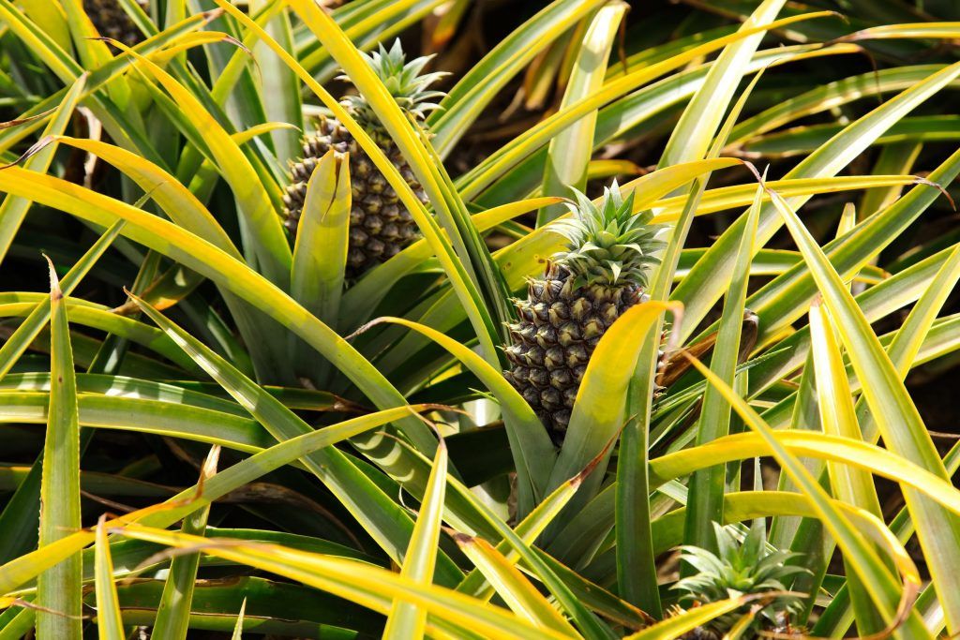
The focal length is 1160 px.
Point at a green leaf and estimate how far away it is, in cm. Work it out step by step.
Pixel: (714, 401)
Edges: (697, 545), (757, 186)
Size in the image = sqrt((757 - 697)**2 + (545 - 186)**2) = 364 px
Physical size ~ 30.1 cm
Distance = focal length * physical size / size in the image = 1160 * 30.1 / 364 = 95.9 cm
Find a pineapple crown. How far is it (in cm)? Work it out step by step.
Pixel: (741, 574)
Edges: (681, 558), (808, 572)
Size in the image = sqrt((808 - 681)**2 + (572 - 558)**2) = 128 px
Physical size ~ 9.5 cm
Distance = focal length * physical size / size in the image = 1160 * 9.5 / 128 = 86.1 cm
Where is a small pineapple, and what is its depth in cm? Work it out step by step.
Pixel: (578, 301)
Edges: (531, 406), (631, 193)
Size in the image = sqrt((631 - 531)**2 + (406 - 193)**2) = 235 px
Physical size ~ 20.0 cm
Distance = focal length * physical size / size in the image = 1160 * 20.0 / 235 = 98.7 cm
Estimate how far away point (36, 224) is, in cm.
142.7
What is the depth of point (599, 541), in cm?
105.3
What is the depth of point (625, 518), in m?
0.94
